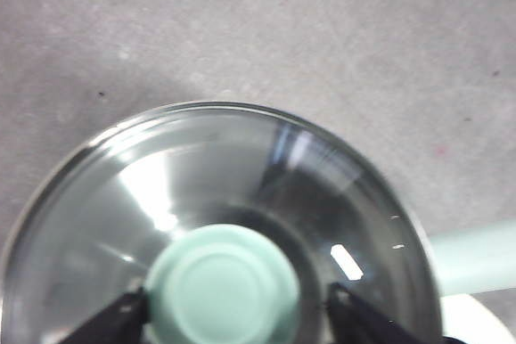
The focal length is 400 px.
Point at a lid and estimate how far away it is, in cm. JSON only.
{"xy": [188, 191], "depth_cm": 15.8}
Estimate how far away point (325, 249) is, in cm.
15.5
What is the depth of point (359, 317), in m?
0.096
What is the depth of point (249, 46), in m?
0.340
